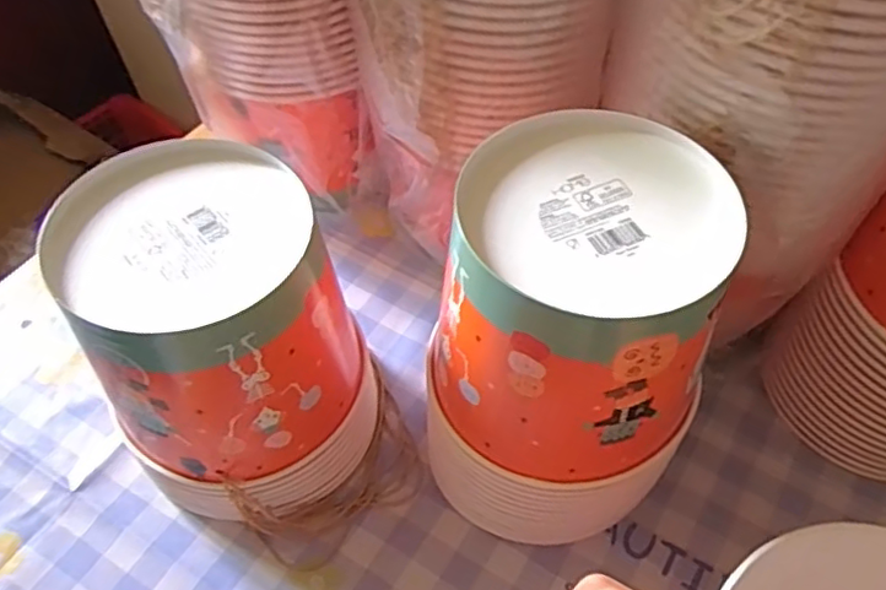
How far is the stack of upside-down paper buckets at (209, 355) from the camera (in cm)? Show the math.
Endpoints: (131, 150), (312, 506)
Actual size ≈ 24.3 cm
Size in pixels = √((312 − 131)² + (506 − 150)²) = 399 px
Focal length ≈ 700 px
Depth = focal length × actual size / size in pixels = 700 × 24.3 / 399 = 42.6 cm
